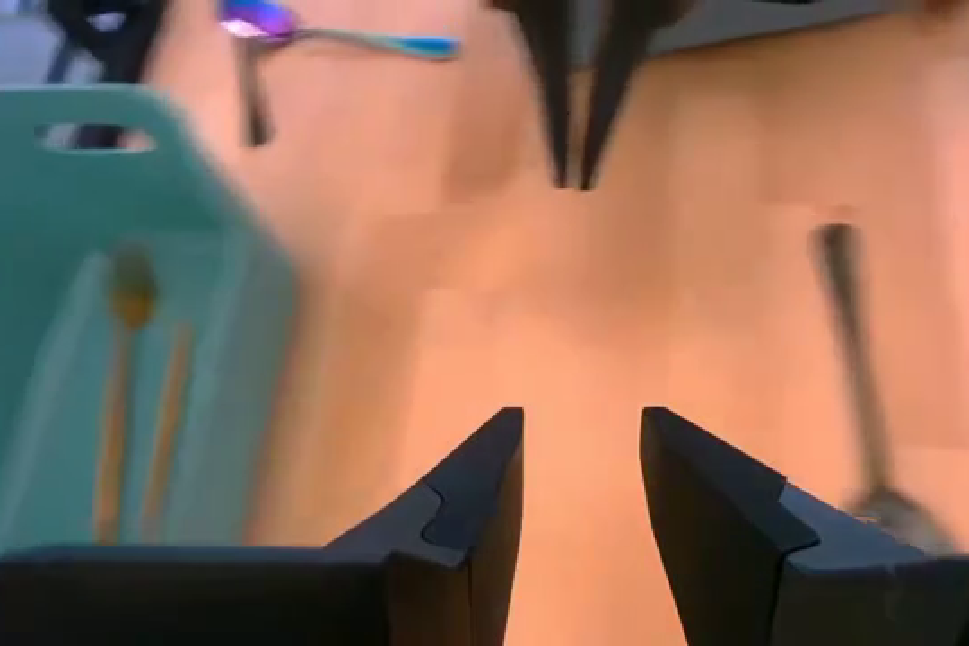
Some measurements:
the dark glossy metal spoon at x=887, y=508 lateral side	Right
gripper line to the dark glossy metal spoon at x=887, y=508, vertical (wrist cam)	Down 0.114 m
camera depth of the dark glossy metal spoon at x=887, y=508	0.267 m
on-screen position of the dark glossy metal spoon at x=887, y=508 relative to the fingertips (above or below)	Below
